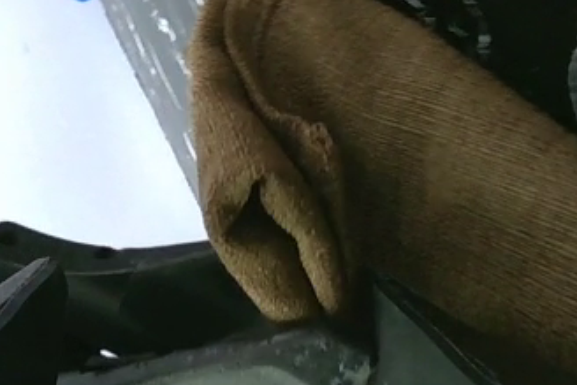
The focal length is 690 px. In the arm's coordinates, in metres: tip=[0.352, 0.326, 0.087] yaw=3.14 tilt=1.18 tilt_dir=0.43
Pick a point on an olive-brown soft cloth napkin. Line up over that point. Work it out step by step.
Olive-brown soft cloth napkin: at (357, 146)
Spot straight below the gripper: (229, 271)
Gap right in the image ≈ -0.010 m, after correcting for the viewing angle (in raw pixels, the point is right of the landing spot)
Gap up in the image ≈ 0.013 m
Image right, in the arm's axes = (cos(yaw), sin(yaw)) = (cos(3.14), sin(3.14)) = (-1.000, 0.002)
Image up, in the arm's axes = (-sin(yaw), cos(yaw)) = (-0.002, -1.000)
Move = gap right × image right + gap up × image up = -0.010 × (-1.000, 0.002) + 0.013 × (-0.002, -1.000) = (0.010, -0.013) m
Target = tip + move = (0.352, 0.326) + (0.010, -0.013) = (0.362, 0.313) m
Distance to move = √(0.010² + (-0.013)²) = 0.016 m
Lined up before the move (within 0.02 m)? 0.016 < 0.02, so yes
